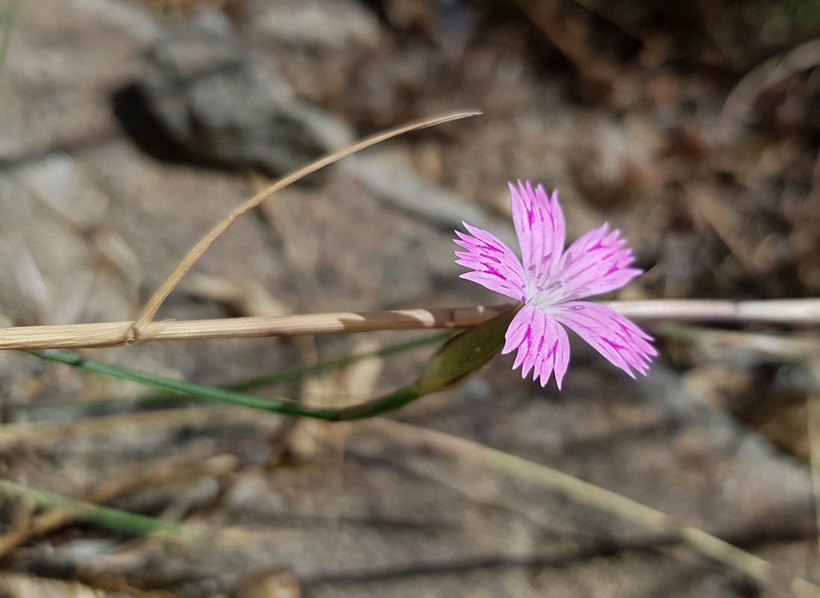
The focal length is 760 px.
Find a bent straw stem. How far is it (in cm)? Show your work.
Position in the image: (256, 202)
Edge pixels: (125, 332), (475, 111)
Span in pixels = √((475 − 125)² + (332 − 111)²) = 414 px
Actual span ≈ 3.7 cm
Depth = focal length × actual span ÷ span in pixels = 760 × 3.7 ÷ 414 = 6.8 cm
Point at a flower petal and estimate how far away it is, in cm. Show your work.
Position in the image: (607, 334)
Edge pixels: (559, 304), (649, 360)
Span in pixels = √((649 − 559)² + (360 − 304)²) = 106 px
Actual span ≈ 1.1 cm
Depth = focal length × actual span ÷ span in pixels = 760 × 1.1 ÷ 106 = 7.9 cm
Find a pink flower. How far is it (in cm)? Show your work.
Position in the image: (557, 287)
Edge pixels: (465, 223), (632, 376)
Span in pixels = √((632 − 465)² + (376 − 223)²) = 226 px
Actual span ≈ 2.3 cm
Depth = focal length × actual span ÷ span in pixels = 760 × 2.3 ÷ 226 = 7.7 cm
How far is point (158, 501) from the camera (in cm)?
9.5
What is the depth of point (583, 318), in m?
0.08
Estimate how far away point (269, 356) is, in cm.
11.5
